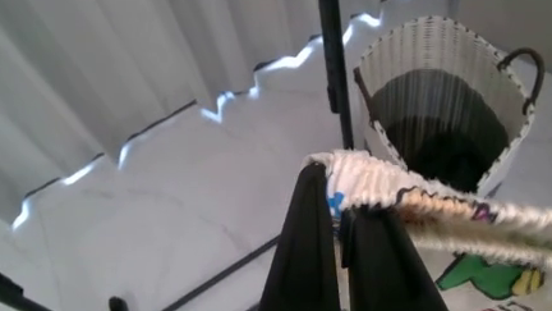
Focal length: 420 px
Comparing the spot at pixel (13, 24) with the spot at pixel (334, 138), the nearer to the camera is the spot at pixel (13, 24).
In the real scene, the spot at pixel (334, 138) and the spot at pixel (50, 50) are separated by 89cm, point to point.
The camera is separated from the spot at pixel (386, 146) by 79cm.
In this image, the depth of the spot at pixel (92, 265) is roughly 129cm.
